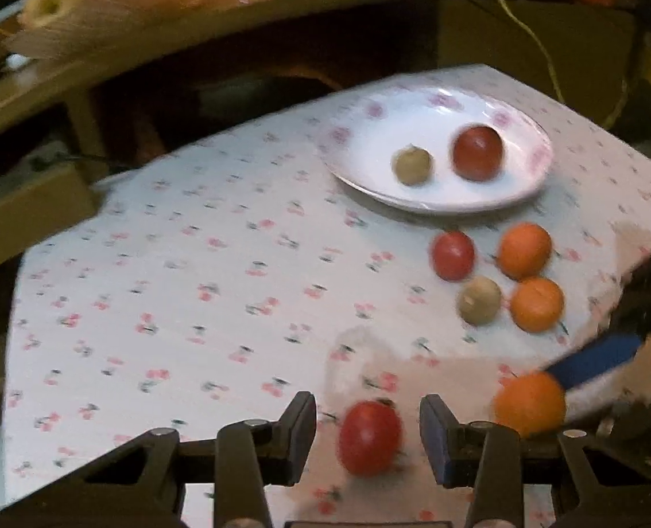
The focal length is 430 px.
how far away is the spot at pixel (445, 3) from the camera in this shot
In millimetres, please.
425
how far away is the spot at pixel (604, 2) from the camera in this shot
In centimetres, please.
46.4
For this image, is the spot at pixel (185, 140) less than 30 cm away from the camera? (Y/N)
N.
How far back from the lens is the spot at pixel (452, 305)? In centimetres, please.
24.2
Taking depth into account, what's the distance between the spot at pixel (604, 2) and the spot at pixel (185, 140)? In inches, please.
25.1
